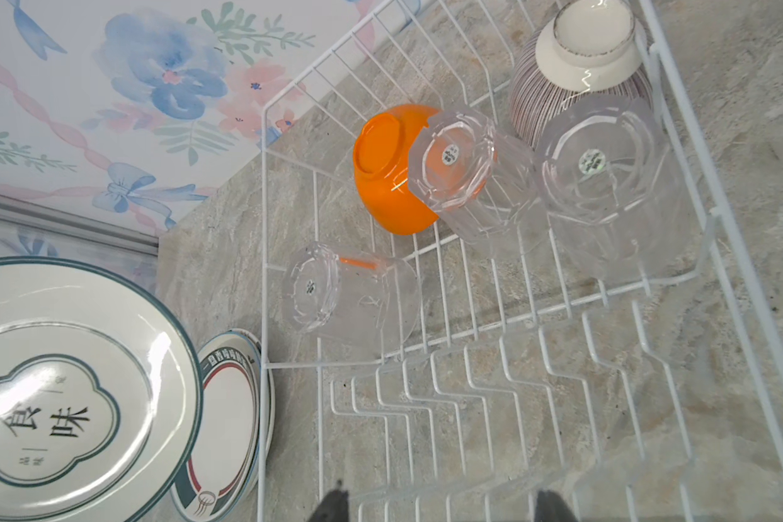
Hooking the plain white plate at pixel (x=34, y=394) and towing it rightward across the picture would take it which way, away from the centre or toward the centre? Answer in JSON. -> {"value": "toward the centre"}
To fix the centring error on the rack at pixel (x=533, y=392), should the camera be rotated left or right? Answer in JSON. -> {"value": "right"}
